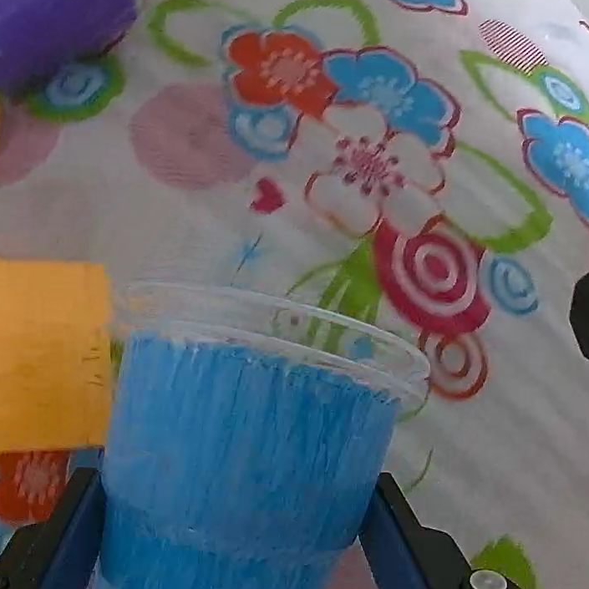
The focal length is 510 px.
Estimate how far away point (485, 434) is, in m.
0.172
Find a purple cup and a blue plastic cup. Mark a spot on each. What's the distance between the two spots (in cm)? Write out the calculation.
Purple cup: at (58, 5), depth ≈ 17.5 cm
Blue plastic cup: at (254, 408), depth ≈ 8.8 cm
Difference across the image ≈ 17.3 cm
Depth difference = 17.5 - 8.8 = 8.7 cm
Total distance = sqrt(difference across the image^2 + depth difference^2) = sqrt(17.3^2 + 8.7^2) = 19.4 cm
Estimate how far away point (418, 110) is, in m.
0.223
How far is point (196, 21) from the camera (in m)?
0.237
